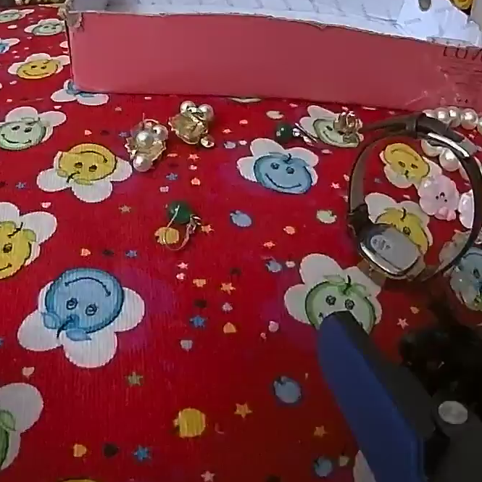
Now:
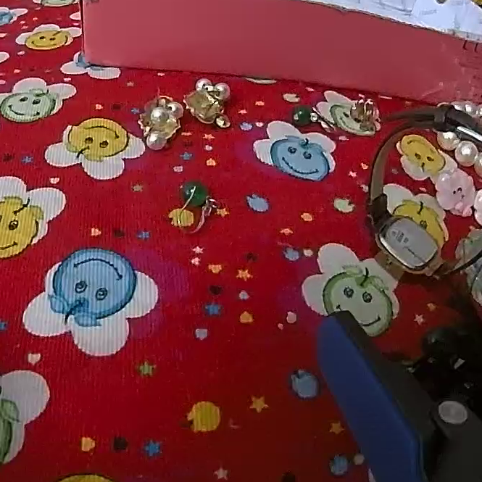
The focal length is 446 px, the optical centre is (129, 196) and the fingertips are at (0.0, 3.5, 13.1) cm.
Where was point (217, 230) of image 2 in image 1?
[201, 246]
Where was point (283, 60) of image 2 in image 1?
[267, 78]
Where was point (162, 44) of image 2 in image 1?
[148, 69]
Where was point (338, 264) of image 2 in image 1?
[320, 273]
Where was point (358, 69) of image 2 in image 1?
[341, 83]
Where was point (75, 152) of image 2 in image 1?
[65, 177]
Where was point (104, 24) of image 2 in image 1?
[90, 52]
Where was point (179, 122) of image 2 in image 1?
[164, 144]
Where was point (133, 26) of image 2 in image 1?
[119, 53]
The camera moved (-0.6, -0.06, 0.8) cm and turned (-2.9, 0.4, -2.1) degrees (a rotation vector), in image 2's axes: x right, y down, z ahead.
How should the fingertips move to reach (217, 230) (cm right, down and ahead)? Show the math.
Same point in image 1: (201, 246)
Lens distortion: small
With the camera's turn undone = (201, 246) rotated by (2.9, -0.4, 2.1) degrees = (196, 226)
Disparity in x = 196 - 217 = -21 px
Pixels from centre = 196 - 129 = 67 px
Depth = (focal length * move right - pixels from centre * move ahead) / disparity = (446 * (-0.6) - 67 * 0.8) / (-21) = (-267.6 - 53.6) / (-21) = -321.2 / (-21) = 15.3 cm
Right of the camera = (x - centre x) * depth / focal length = (217 - 129) * 15.3 / 446 = 3.0 cm
Down from the camera = (y - centre y) * depth / focal length = (230 - 196) * 15.3 / 446 = 1.2 cm
From the fingertips = (right, down, depth) - fingertips = (3.0, 1.2, 15.3) - (0.0, 3.5, 13.1) = (3.0, -2.3, 2.2) cm
Between the fingers? no
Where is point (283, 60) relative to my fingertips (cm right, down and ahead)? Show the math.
Same point in image 1: (267, 78)
Lens distortion: too large to triangulate
Estimated depth ≈ 21.3 cm
Right of the camera ≈ 7.9 cm
Down from the camera ≈ -7.0 cm
From the fingertips = (right, down, depth) - fingertips = (7.9, -7.0, 21.3) - (0.0, 3.5, 13.1) = (7.9, -10.5, 8.2) cm
Between the fingers? no
